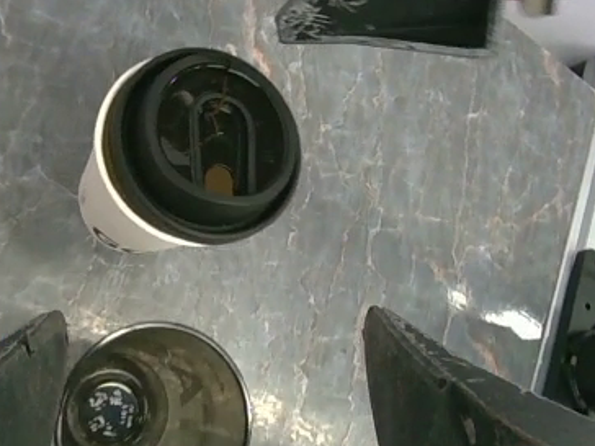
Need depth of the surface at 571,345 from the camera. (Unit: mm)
Its depth is about 523 millimeters.

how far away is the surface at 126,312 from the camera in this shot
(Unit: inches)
About 14.4 inches.

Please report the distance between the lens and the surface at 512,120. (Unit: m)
Looks like 0.560 meters.

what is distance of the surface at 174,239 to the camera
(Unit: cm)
Maybe 27.3 centimeters.

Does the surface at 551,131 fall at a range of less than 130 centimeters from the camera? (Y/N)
Y

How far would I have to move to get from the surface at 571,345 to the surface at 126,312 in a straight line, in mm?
Just about 352 millimeters.

